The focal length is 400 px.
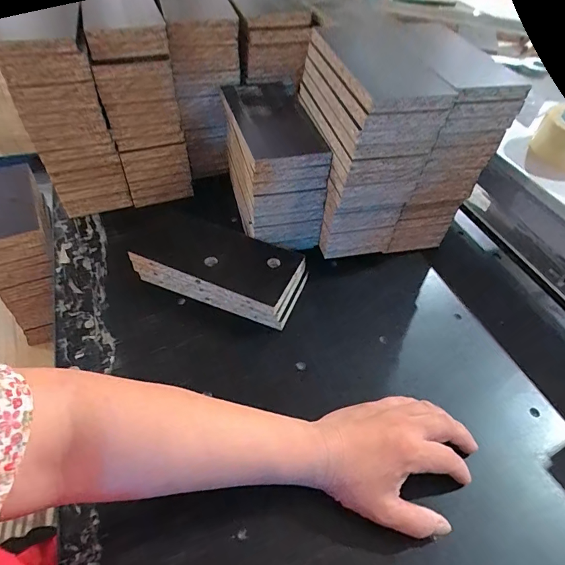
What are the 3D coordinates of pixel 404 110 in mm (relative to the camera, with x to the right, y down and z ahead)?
(122, -171, 400)

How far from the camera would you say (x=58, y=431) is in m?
0.234

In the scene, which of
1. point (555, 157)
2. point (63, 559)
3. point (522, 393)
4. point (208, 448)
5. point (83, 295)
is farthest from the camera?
point (555, 157)

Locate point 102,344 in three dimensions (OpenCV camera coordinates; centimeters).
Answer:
(-20.0, 6.9, 44.6)

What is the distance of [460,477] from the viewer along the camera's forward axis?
35.1 centimetres

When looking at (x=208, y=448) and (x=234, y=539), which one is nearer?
(x=208, y=448)

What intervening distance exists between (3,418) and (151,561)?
188 millimetres

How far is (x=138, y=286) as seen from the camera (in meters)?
0.502

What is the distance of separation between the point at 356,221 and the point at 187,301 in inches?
9.16

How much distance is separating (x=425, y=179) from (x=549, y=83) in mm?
586

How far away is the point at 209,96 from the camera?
59.9cm

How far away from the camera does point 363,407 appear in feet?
1.264

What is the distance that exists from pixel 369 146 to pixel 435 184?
0.122 meters

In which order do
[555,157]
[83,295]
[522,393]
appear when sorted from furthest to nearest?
[555,157] > [83,295] > [522,393]

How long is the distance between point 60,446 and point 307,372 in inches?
10.16

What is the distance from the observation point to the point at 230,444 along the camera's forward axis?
0.294 m

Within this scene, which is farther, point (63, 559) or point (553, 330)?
point (553, 330)

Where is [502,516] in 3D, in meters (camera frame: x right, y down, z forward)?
(0.193, 0.205, 0.351)

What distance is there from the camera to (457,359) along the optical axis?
464mm

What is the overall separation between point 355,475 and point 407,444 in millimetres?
50

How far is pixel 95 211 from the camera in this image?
591mm

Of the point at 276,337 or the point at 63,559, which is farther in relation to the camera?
the point at 276,337

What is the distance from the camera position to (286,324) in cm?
47.9
